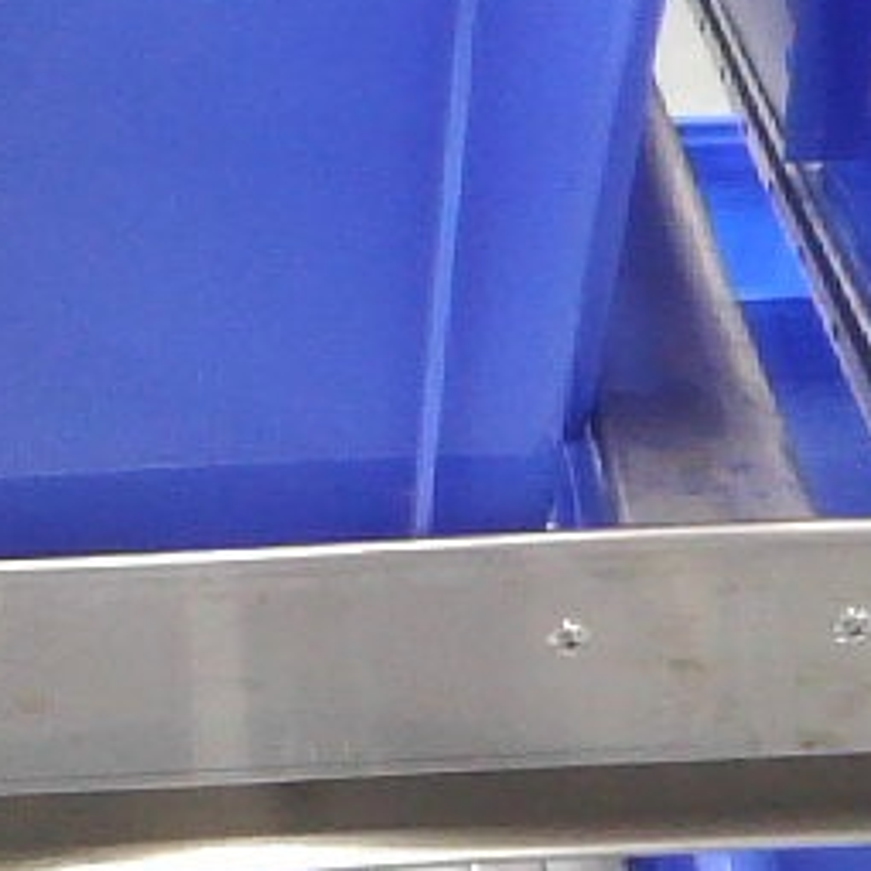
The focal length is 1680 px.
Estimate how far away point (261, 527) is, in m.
0.339
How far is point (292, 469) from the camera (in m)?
0.330
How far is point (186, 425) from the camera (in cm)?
32.2
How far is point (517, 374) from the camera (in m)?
0.319
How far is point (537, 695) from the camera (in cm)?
34.8
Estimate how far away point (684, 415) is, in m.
0.357
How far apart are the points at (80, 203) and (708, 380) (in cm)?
14.7
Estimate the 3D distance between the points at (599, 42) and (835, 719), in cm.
16.8
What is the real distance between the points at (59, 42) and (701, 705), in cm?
19.3
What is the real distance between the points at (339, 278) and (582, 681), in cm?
10.6
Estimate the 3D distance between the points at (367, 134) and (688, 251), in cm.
14.0
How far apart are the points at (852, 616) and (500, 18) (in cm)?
15.0
